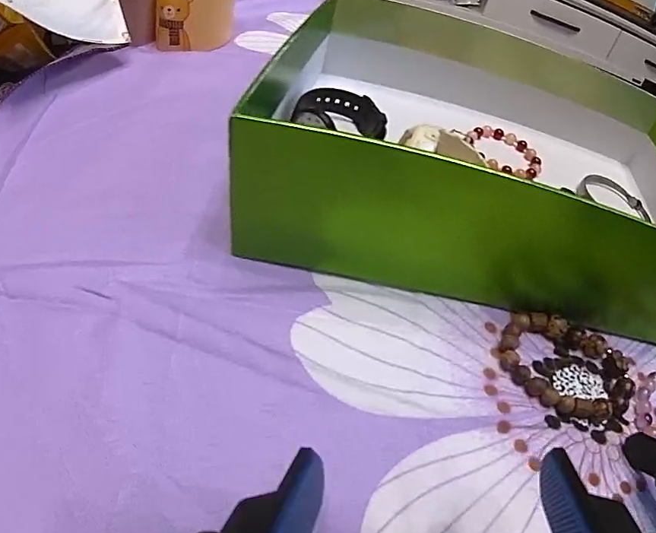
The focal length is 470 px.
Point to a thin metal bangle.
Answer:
[613,193]

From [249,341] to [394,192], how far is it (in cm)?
8.0

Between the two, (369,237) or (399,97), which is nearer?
(369,237)

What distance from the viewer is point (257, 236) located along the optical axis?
7.89 inches

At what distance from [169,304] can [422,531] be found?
0.13 meters

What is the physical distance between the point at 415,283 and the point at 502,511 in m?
0.10

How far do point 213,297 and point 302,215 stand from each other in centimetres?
5.1

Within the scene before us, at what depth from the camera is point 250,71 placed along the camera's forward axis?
1.115ft

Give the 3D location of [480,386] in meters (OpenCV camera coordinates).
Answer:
(0.063, 0.049, 0.181)

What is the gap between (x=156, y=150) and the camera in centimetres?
26.0

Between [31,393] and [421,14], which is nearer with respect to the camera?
[31,393]

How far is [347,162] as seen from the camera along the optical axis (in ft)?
0.54

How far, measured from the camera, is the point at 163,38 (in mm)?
352

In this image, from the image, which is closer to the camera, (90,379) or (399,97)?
(90,379)

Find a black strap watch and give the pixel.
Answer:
[343,109]

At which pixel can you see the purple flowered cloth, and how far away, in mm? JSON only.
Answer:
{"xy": [50, 349], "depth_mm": 169}

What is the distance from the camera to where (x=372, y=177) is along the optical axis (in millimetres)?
168

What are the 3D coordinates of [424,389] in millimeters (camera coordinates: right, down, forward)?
(38, 49, 177)

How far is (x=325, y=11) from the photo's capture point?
276mm

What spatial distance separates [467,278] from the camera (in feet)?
0.65
